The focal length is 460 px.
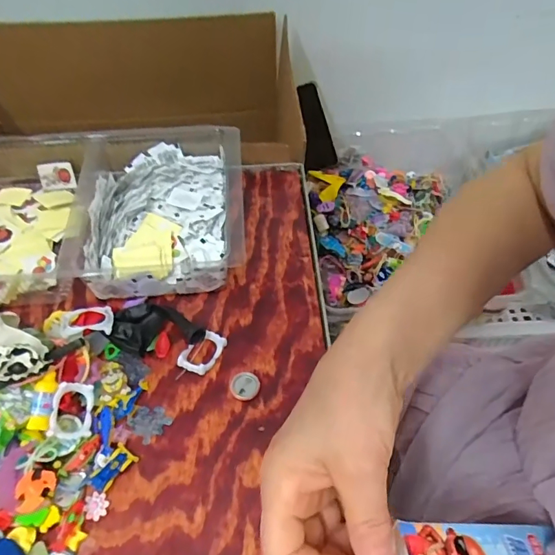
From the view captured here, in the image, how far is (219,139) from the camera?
0.522m

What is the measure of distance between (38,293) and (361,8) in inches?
21.34

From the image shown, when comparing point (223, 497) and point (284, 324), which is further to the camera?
point (284, 324)

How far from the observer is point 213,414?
1.236 feet

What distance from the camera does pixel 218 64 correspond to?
767 mm

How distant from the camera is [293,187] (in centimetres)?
54.1

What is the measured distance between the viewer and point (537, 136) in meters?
0.938

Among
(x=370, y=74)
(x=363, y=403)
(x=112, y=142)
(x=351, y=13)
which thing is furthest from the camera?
(x=370, y=74)

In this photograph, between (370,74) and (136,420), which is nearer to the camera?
(136,420)

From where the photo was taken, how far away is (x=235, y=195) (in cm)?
52.4

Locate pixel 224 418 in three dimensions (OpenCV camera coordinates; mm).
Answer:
(-43, 115, 375)

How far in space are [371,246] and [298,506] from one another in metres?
0.637

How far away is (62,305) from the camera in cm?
44.3

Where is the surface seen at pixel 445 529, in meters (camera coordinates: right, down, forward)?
(0.088, 0.133, 0.242)

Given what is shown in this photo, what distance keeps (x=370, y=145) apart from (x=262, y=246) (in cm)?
56.2

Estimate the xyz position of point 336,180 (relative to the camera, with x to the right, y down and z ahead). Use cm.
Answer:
(11.2, -18.4, 87.0)

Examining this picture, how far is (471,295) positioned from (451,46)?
58.9 cm

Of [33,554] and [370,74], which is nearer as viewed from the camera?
[33,554]

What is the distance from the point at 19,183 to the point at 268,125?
0.476 m

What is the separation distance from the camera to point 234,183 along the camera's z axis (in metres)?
0.536

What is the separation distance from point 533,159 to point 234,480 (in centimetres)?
32.6

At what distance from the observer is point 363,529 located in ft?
0.722

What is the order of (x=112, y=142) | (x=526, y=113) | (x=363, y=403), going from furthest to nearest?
(x=526, y=113) > (x=112, y=142) > (x=363, y=403)
